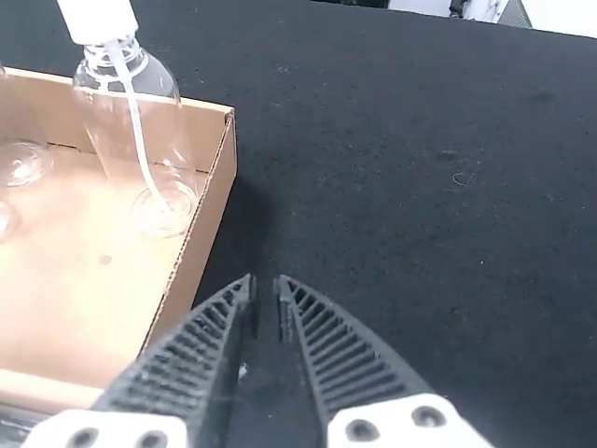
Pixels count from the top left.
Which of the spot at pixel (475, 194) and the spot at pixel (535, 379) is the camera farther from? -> The spot at pixel (475, 194).
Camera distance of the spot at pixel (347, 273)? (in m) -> 0.257 m.
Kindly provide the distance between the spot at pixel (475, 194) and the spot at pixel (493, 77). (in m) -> 0.142 m.
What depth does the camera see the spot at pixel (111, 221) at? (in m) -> 0.251 m.
